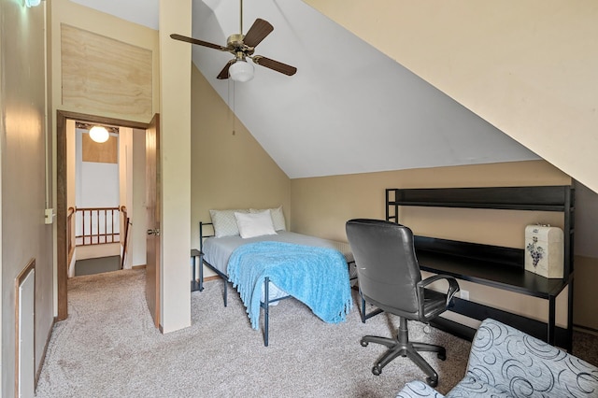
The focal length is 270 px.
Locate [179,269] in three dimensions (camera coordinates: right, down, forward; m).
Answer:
(-1.09, 0.64, 2.49)

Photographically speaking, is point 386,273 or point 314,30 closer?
point 386,273

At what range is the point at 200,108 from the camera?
3900 millimetres

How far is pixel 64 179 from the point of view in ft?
8.79

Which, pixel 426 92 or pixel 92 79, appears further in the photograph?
pixel 92 79

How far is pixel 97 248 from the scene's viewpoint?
624 centimetres

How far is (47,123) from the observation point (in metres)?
2.38

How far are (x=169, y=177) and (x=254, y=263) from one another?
1090 mm

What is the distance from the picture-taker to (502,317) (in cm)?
234

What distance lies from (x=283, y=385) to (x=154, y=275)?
5.00 ft

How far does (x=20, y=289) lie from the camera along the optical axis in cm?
126

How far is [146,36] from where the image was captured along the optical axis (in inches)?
119

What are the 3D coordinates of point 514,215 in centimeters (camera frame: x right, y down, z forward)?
(177, 13, 224)

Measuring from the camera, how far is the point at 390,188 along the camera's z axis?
3146mm

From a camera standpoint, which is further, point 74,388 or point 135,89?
point 135,89

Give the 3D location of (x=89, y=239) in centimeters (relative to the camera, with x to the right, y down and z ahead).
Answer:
(-482, 93, 626)

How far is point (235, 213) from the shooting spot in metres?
3.91

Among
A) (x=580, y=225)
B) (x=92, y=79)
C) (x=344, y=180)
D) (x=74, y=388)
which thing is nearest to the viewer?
(x=74, y=388)

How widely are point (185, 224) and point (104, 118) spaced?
1461 mm

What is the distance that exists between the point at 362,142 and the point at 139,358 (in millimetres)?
2866

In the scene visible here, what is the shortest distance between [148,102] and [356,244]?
275 cm

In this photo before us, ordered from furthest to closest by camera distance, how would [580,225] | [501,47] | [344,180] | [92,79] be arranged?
[344,180] > [92,79] > [580,225] > [501,47]

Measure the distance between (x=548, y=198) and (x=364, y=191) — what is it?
1.76 m
